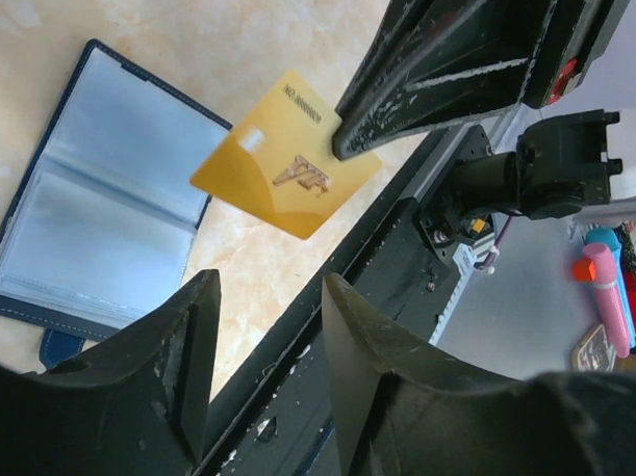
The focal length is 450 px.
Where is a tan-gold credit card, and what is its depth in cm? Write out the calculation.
Pixel: (282, 168)
Endpoints: (243, 210), (337, 116)
Apparent size = √((337 − 243)² + (210 − 116)²) = 133 px
Physical size ≈ 5.2 cm
Distance = focal length × physical size / apparent size = 450 × 5.2 / 133 = 17.6 cm
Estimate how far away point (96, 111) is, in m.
0.24
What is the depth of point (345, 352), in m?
0.10
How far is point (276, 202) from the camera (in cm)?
18.6
